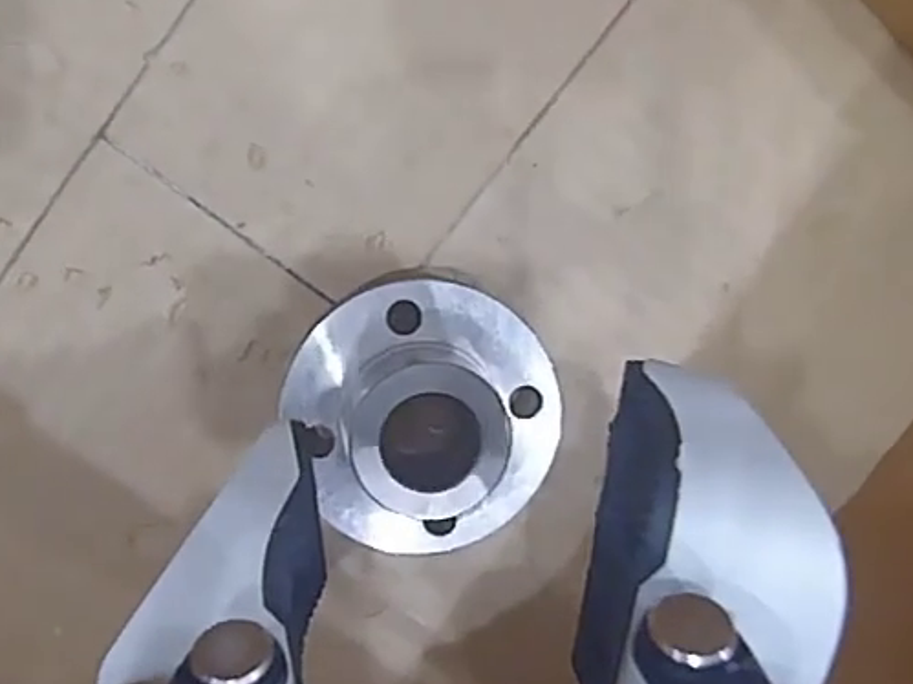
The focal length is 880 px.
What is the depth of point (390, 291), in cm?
16.6
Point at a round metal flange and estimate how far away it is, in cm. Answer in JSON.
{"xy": [427, 438], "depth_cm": 16.9}
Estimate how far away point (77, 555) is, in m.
0.176
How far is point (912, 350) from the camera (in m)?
0.198
